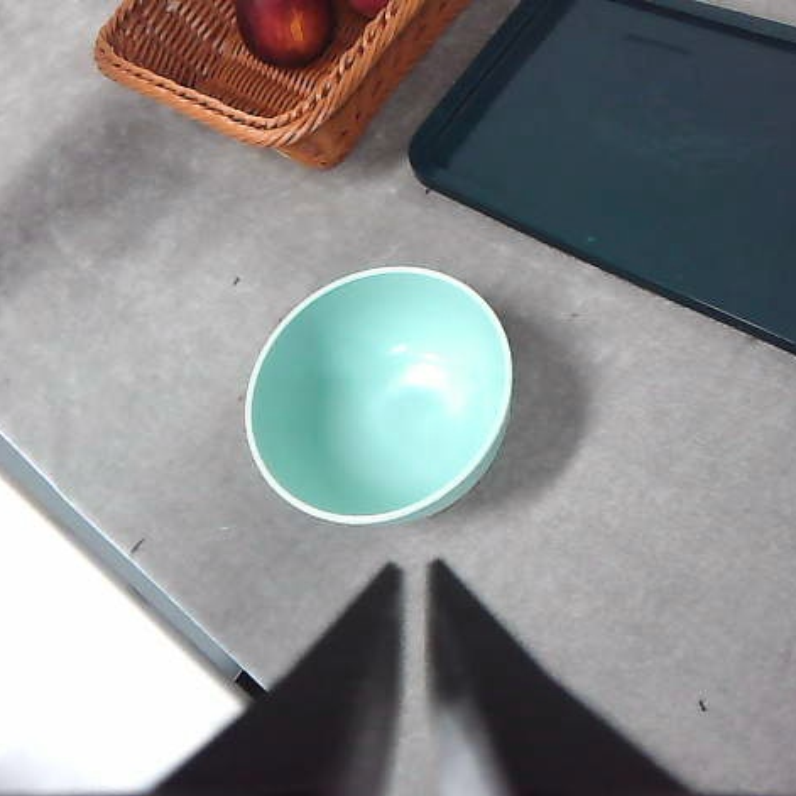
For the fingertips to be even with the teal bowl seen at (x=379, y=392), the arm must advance 256 mm.
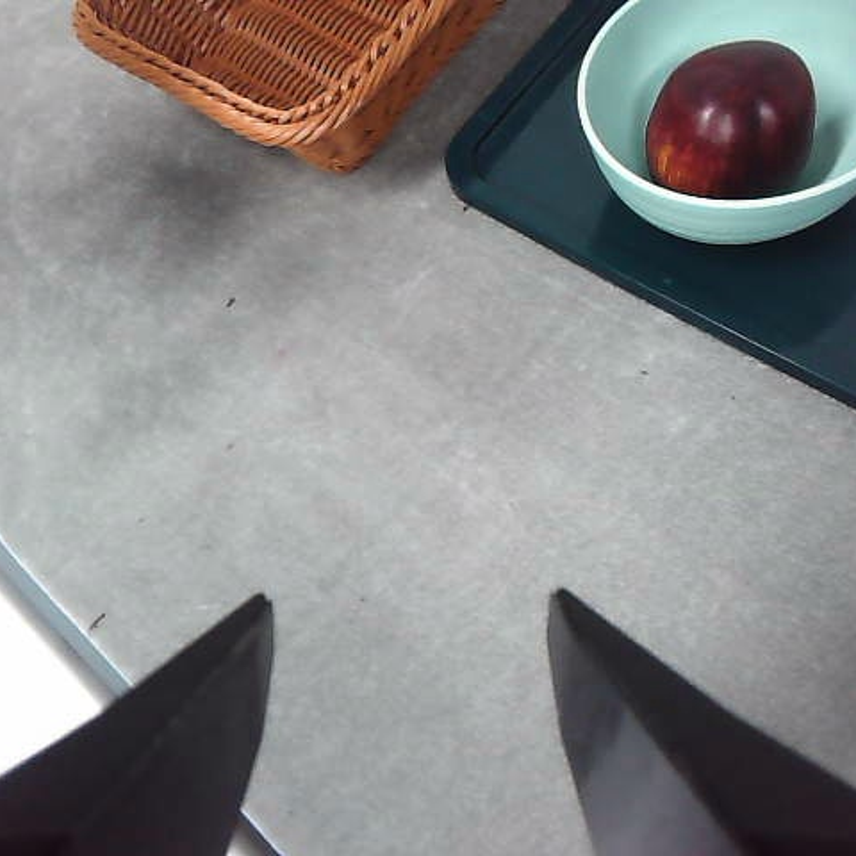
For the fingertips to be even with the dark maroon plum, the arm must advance 212 mm.
